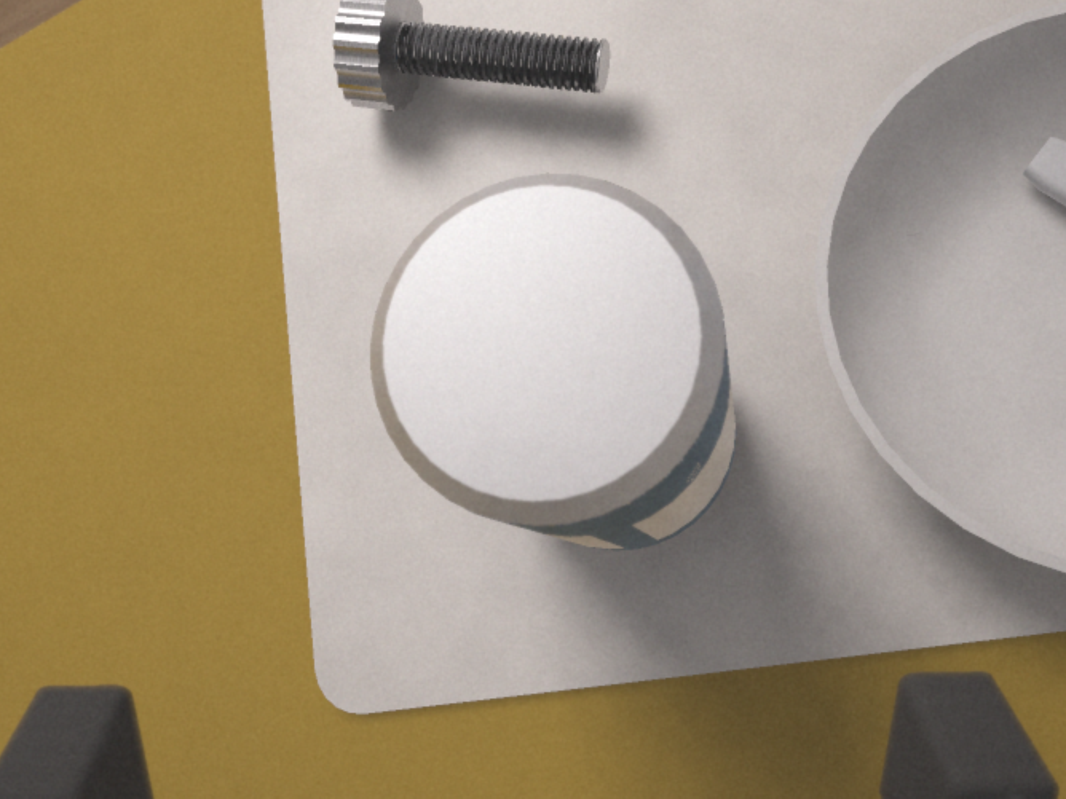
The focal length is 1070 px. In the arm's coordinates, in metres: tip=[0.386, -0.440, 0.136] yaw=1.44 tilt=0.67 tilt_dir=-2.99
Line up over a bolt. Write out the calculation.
Bolt: pixel (409, 48)
Going straight down, the gripper lands at: (665, 648)
Offset right in the picture ~ -0.067 m
Offset up in the picture ~ 0.175 m
Picture right, in the arm's axes = (cos(yaw), sin(yaw)) = (cos(1.44), sin(1.44)) = (0.130, 0.991)
Picture up, in the arm's axes = (-sin(yaw), cos(yaw)) = (-0.991, 0.130)
Move = offset right * picture right + offset up * picture up = -0.067 * (0.130, 0.991) + 0.175 * (-0.991, 0.130) = (-0.182, -0.044) m
Target = tip + move = (0.386, -0.440) + (-0.182, -0.044) = (0.204, -0.484) m
Length of the move = sqrt((-0.182)**2 + (-0.044)**2) = 0.187 m
Lined up before moving (within 0.02 m)? 0.187 >= 0.02, so no
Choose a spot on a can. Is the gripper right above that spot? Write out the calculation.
Can: pixel (559, 362)
Going straight down, the gripper lands at: (665, 648)
Offset right in the picture ~ -0.006 m
Offset up in the picture ~ 0.055 m
Picture right, in the arm's axes = (cos(yaw), sin(yaw)) = (cos(1.44), sin(1.44)) = (0.130, 0.991)
Picture up, in the arm's axes = (-sin(yaw), cos(yaw)) = (-0.991, 0.130)
Move = offset right * picture right + offset up * picture up = -0.006 * (0.130, 0.991) + 0.055 * (-0.991, 0.130) = (-0.055, 0.001) m
Target = tip + move = (0.386, -0.440) + (-0.055, 0.001) = (0.331, -0.439) m
Length of the move = sqrt((-0.055)**2 + 0.001**2) = 0.055 m
Lined up (within 0.02 m)? 0.055 >= 0.02, so no
